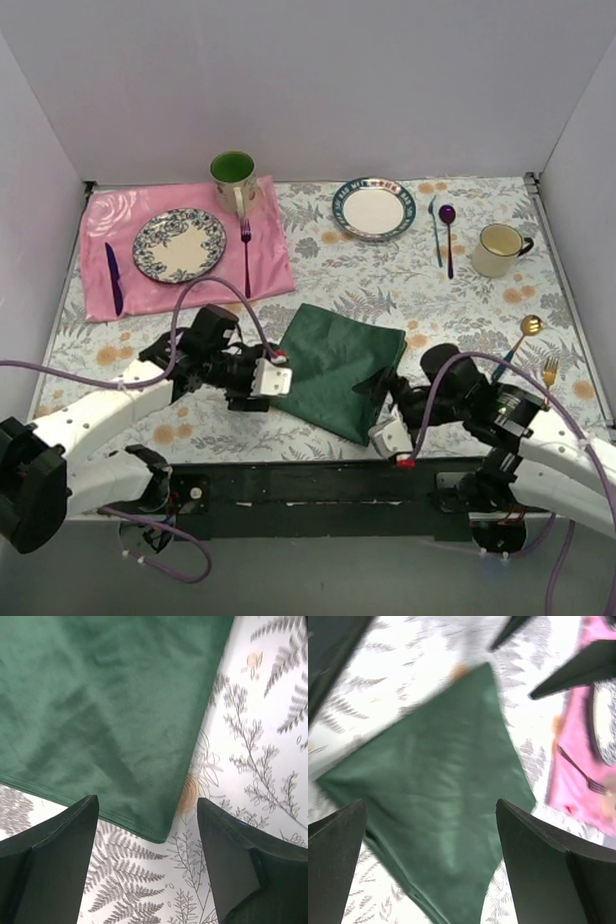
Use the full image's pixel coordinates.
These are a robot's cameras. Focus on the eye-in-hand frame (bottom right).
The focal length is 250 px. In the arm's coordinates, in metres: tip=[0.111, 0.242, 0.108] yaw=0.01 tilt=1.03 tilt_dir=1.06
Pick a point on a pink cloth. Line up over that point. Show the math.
Pink cloth: pixel (574, 789)
Going straight down, the gripper lands at: (362, 791)
Gap right in the image ≈ 0.412 m
Gap up in the image ≈ -0.023 m
Image right, in the arm's axes = (cos(yaw), sin(yaw)) = (cos(0.01), sin(0.01)) = (1.000, 0.010)
Image up, in the arm's axes = (-sin(yaw), cos(yaw)) = (-0.010, 1.000)
Move = gap right · image right + gap up · image up = 0.412 · (1.000, 0.010) + (-0.023) · (-0.010, 1.000) = (0.412, -0.019) m
Target = tip + move = (0.111, 0.242) + (0.412, -0.019) = (0.523, 0.223) m
Distance to move = √(0.412² + (-0.019)²) = 0.412 m
Lined up before moving (within 0.02 m)? 0.412 ≥ 0.02, so no
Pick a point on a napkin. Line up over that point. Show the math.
Napkin: pixel (433, 802)
Going straight down, the gripper lands at: (362, 791)
Gap right in the image ≈ 0.082 m
Gap up in the image ≈ -0.018 m
Image right, in the arm's axes = (cos(yaw), sin(yaw)) = (cos(0.01), sin(0.01)) = (1.000, 0.010)
Image up, in the arm's axes = (-sin(yaw), cos(yaw)) = (-0.010, 1.000)
Move = gap right · image right + gap up · image up = 0.082 · (1.000, 0.010) + (-0.018) · (-0.010, 1.000) = (0.082, -0.017) m
Target = tip + move = (0.111, 0.242) + (0.082, -0.017) = (0.193, 0.225) m
Distance to move = √(0.082² + (-0.017)²) = 0.084 m
Lined up before moving (within 0.02 m)? 0.084 ≥ 0.02, so no
